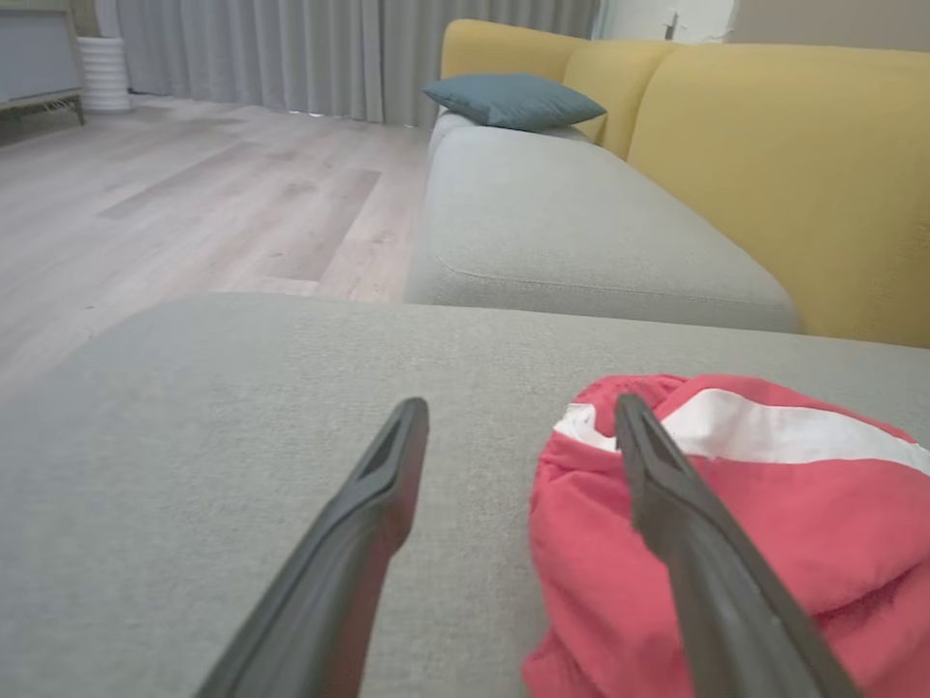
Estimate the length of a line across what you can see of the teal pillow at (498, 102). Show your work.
Physical size ≈ 55.6 cm
Edge pixels: (436, 102), (595, 102)
Size in pixels = 595 - 436 = 159 px
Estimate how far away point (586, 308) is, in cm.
61.2
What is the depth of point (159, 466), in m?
0.24
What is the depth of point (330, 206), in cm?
170.0
